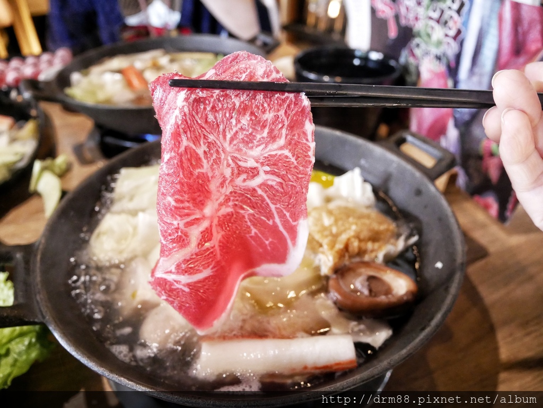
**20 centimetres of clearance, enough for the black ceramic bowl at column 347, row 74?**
Yes.

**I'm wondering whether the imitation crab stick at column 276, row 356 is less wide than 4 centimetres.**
Yes.

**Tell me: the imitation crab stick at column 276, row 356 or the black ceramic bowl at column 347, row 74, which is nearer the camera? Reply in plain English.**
Between the imitation crab stick at column 276, row 356 and the black ceramic bowl at column 347, row 74, the one more in the foreground is the imitation crab stick.

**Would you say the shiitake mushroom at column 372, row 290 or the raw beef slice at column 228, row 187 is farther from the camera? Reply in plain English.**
Between the shiitake mushroom at column 372, row 290 and the raw beef slice at column 228, row 187, the greater distance from the camera belongs to the shiitake mushroom.

